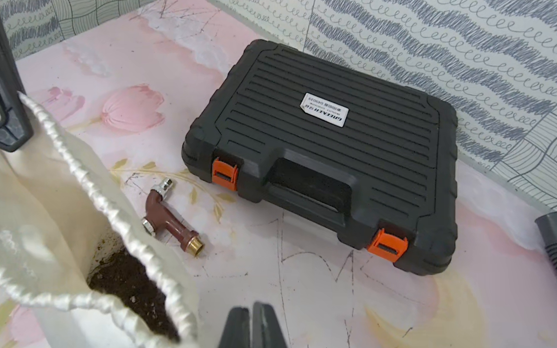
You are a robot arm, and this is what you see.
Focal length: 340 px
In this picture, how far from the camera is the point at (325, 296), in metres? 0.447 metres
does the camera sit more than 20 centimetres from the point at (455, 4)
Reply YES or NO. YES
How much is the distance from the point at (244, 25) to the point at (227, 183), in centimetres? 42.4 centimetres
